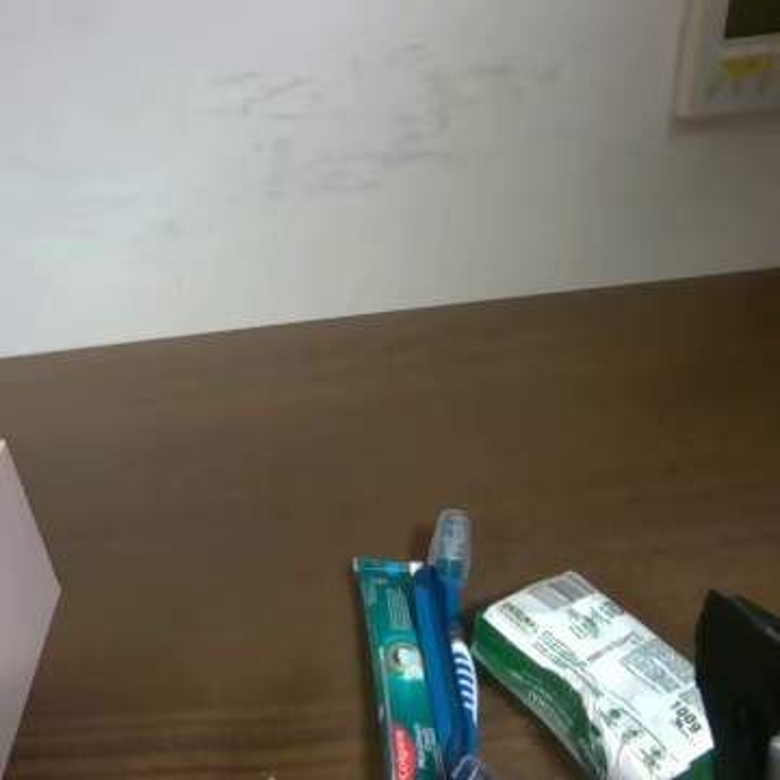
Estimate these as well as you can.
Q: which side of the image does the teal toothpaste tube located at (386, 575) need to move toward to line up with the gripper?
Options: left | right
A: left
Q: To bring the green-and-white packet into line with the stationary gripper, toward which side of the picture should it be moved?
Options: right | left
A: left
